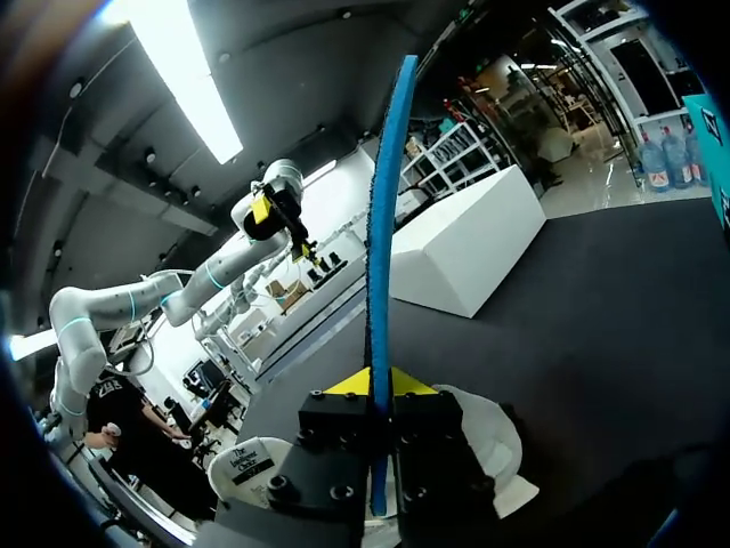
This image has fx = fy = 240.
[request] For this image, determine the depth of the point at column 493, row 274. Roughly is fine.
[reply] About 37 centimeters.
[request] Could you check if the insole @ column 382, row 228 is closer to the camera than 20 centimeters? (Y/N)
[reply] Y
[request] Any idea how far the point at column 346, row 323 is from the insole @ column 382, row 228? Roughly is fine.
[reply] Straight line: 76 centimeters.
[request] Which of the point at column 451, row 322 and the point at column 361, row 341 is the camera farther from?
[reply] The point at column 361, row 341 is deeper.
